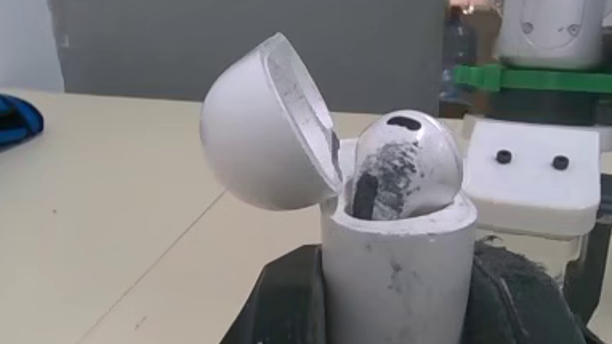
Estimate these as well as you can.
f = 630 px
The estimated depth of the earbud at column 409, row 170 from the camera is 7.8 centimetres.
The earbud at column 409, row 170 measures 1.3 centimetres across.
